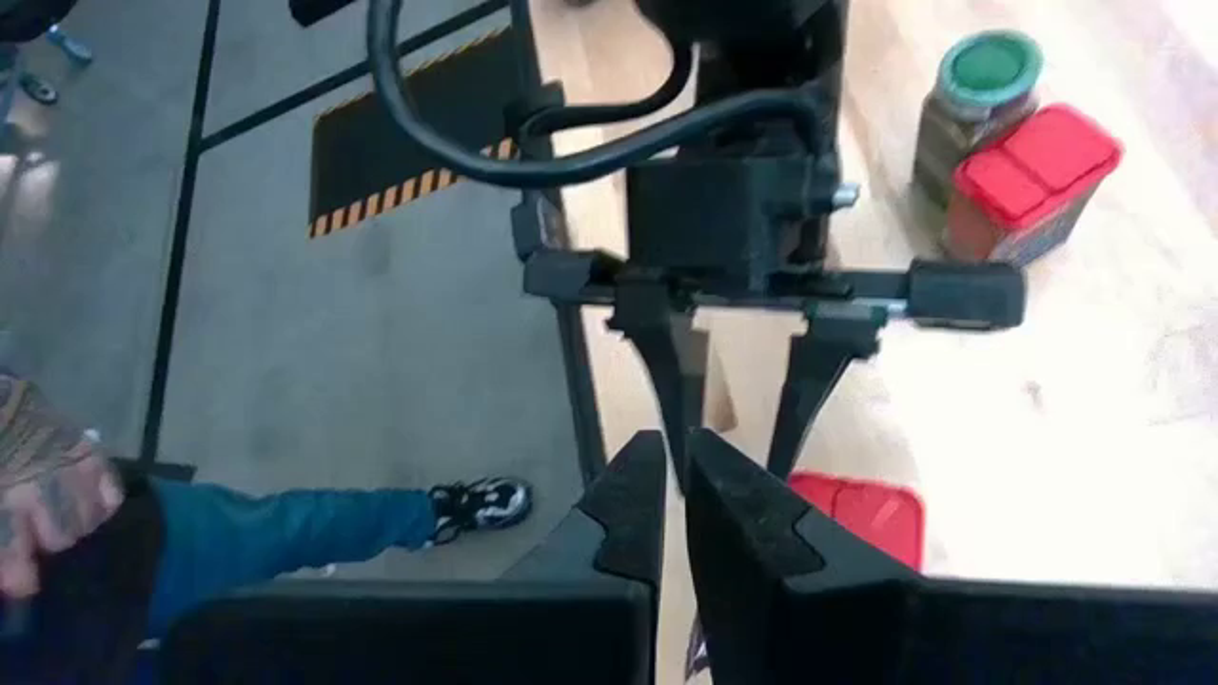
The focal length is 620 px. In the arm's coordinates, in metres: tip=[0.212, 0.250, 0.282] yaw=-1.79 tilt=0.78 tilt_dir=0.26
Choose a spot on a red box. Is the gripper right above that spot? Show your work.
Red box: pixel (1030, 179)
Where the gripper would land: (832, 518)
Offset right in the picture ≈ 0.116 m
Offset up in the picture ≈ 0.158 m
Picture right, in the arm's axes = (cos(yaw), sin(yaw)) = (cos(-1.79), sin(-1.79)) = (-0.217, -0.976)
Picture up, in the arm's axes = (-sin(yaw), cos(yaw)) = (0.976, -0.217)
Move = offset right × picture right + offset up × picture up = 0.116 × (-0.217, -0.976) + 0.158 × (0.976, -0.217) = (0.129, -0.148) m
Target = tip + move = (0.212, 0.250) + (0.129, -0.148) = (0.341, 0.102) m
Length of the move = √(0.129² + (-0.148)²) = 0.196 m
Lined up (within 0.02 m)? 0.196 ≥ 0.02, so no
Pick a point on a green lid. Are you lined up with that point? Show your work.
Green lid: pixel (992, 65)
Where the gripper would land: (832, 518)
Offset right in the picture ≈ 0.107 m
Offset up in the picture ≈ 0.211 m
Picture right, in the arm's axes = (cos(yaw), sin(yaw)) = (cos(-1.79), sin(-1.79)) = (-0.217, -0.976)
Picture up, in the arm's axes = (-sin(yaw), cos(yaw)) = (0.976, -0.217)
Move = offset right × picture right + offset up × picture up = 0.107 × (-0.217, -0.976) + 0.211 × (0.976, -0.217) = (0.183, -0.150) m
Target = tip + move = (0.212, 0.250) + (0.183, -0.150) = (0.395, 0.100) m
Length of the move = √(0.183² + (-0.150)²) = 0.237 m
Lined up (within 0.02 m)? 0.237 ≥ 0.02, so no
